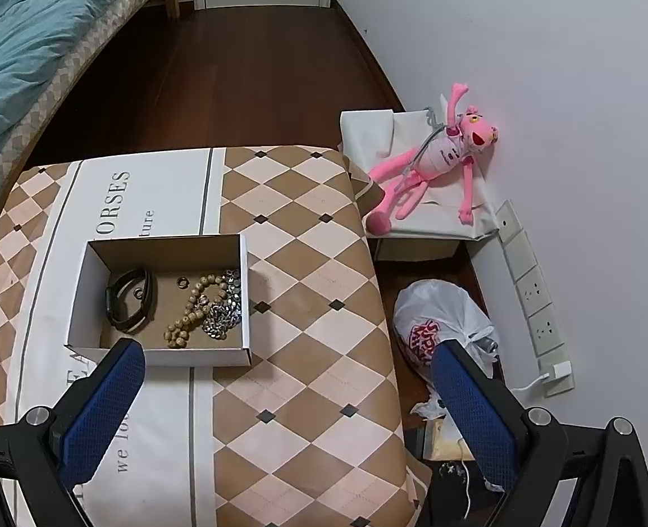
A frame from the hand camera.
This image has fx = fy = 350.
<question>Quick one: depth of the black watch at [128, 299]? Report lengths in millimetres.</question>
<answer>350</answer>
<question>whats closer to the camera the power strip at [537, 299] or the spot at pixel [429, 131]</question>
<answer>power strip at [537, 299]</answer>
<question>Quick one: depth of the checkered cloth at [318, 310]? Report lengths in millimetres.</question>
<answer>382</answer>
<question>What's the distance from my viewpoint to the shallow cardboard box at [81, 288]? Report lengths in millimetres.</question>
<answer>288</answer>
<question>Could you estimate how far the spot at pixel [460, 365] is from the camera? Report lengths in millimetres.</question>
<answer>95</answer>
